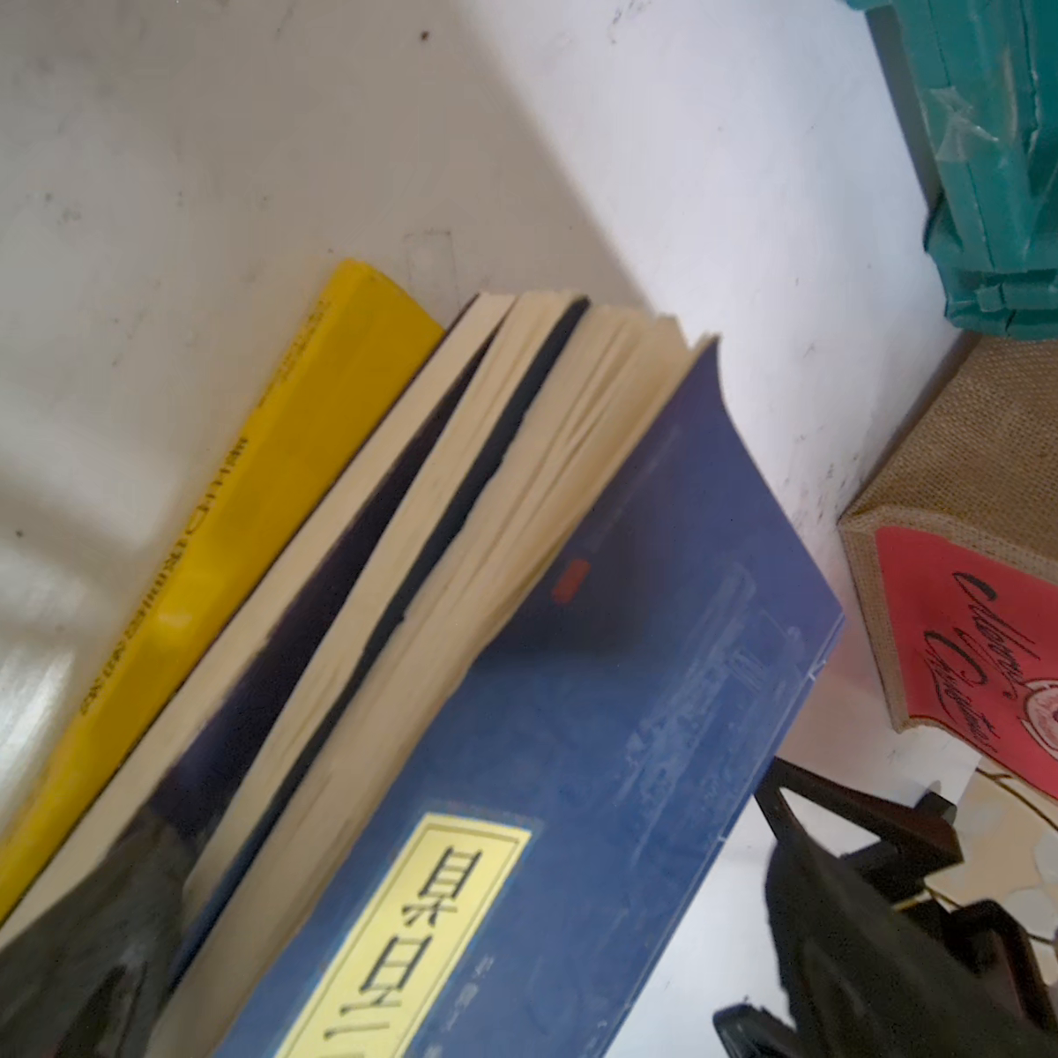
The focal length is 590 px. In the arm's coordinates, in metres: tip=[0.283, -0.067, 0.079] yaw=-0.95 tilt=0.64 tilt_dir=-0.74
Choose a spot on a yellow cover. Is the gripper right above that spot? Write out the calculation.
Yellow cover: at (368, 336)
Where the gripper would land: (475, 861)
Offset right in the picture ~ 0.011 m (as if seen from straight overhead; perspective puts the point's pixel left of the landing spot)
Offset up in the picture ~ 0.073 m
Picture right, in the arm's axes = (cos(yaw), sin(yaw)) = (cos(-0.95), sin(-0.95)) = (0.582, -0.813)
Picture up, in the arm's axes = (-sin(yaw), cos(yaw)) = (0.813, 0.582)
Move = offset right * picture right + offset up * picture up = 0.011 * (0.582, -0.813) + 0.073 * (0.813, 0.582) = (0.066, 0.034) m
Target = tip + move = (0.283, -0.067) + (0.066, 0.034) = (0.349, -0.033) m
Length of the move = sqrt(0.066**2 + 0.034**2) = 0.074 m
Lined up (within 0.02 m)? 0.074 >= 0.02, so no
